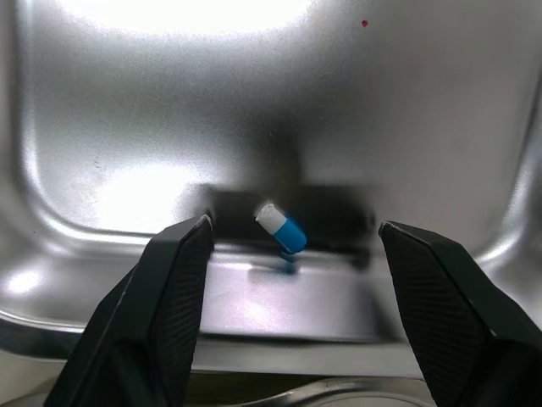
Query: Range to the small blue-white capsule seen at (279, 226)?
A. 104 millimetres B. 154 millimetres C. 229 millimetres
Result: A
